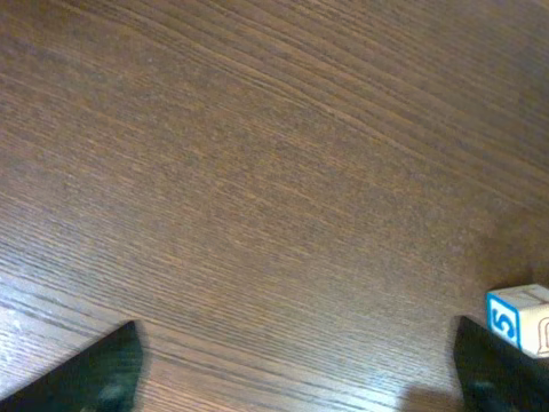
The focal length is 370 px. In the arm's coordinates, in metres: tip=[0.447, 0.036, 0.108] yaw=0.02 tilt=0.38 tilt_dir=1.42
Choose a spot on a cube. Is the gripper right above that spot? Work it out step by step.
Cube: pixel (530, 310)
Going straight down, the gripper lands at: (284, 250)
Gap right in the picture ~ 0.129 m
Gap up in the picture ~ -0.026 m
Picture right, in the arm's axes = (cos(yaw), sin(yaw)) = (cos(0.02), sin(0.02)) = (1.000, 0.020)
Picture up, in the arm's axes = (-sin(yaw), cos(yaw)) = (-0.020, 1.000)
Move = gap right * picture right + gap up * picture up = 0.129 * (1.000, 0.020) + (-0.026) * (-0.020, 1.000) = (0.130, -0.023) m
New position = tip + move = (0.447, 0.036) + (0.130, -0.023) = (0.577, 0.013) m
Distance to move = sqrt(0.130**2 + (-0.023)**2) = 0.132 m
Lined up (within 0.02 m)? 0.132 >= 0.02, so no
